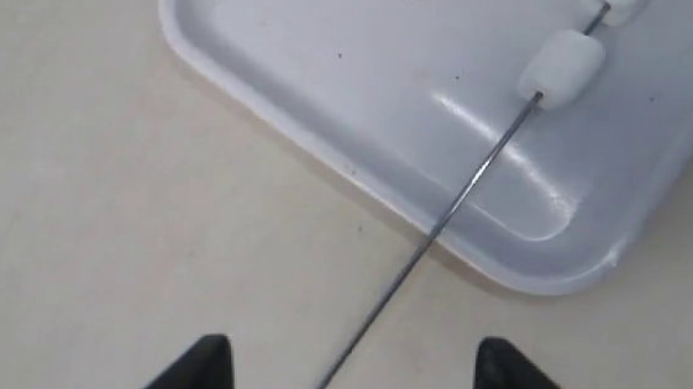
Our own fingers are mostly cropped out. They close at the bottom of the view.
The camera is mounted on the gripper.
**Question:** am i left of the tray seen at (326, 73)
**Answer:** No.

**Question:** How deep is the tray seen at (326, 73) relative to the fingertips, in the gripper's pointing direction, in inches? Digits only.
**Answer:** 5.2

